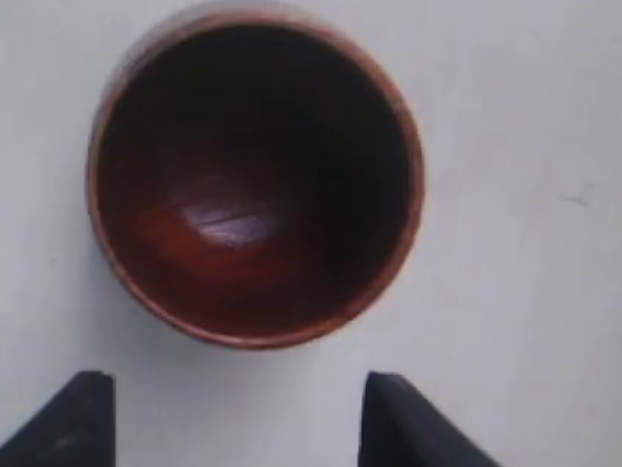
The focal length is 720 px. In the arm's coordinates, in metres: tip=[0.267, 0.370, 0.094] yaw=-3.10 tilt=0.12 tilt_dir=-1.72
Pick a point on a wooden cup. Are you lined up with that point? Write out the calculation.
Wooden cup: pixel (255, 180)
Going straight down, the gripper lands at: (236, 342)
Gap right in the image ≈ 0.006 m
Gap up in the image ≈ 0.026 m
Image right, in the arm's axes = (cos(yaw), sin(yaw)) = (cos(-3.10), sin(-3.10)) = (-0.999, -0.042)
Image up, in the arm's axes = (-sin(yaw), cos(yaw)) = (0.042, -0.999)
Move = gap right × image right + gap up × image up = 0.006 × (-0.999, -0.042) + 0.026 × (0.042, -0.999) = (-0.005, -0.026) m
Target = tip + move = (0.267, 0.370) + (-0.005, -0.026) = (0.262, 0.344) m
Distance to move = √((-0.005)² + (-0.026)²) = 0.026 m
Lined up (within 0.02 m)? 0.026 ≥ 0.02, so no
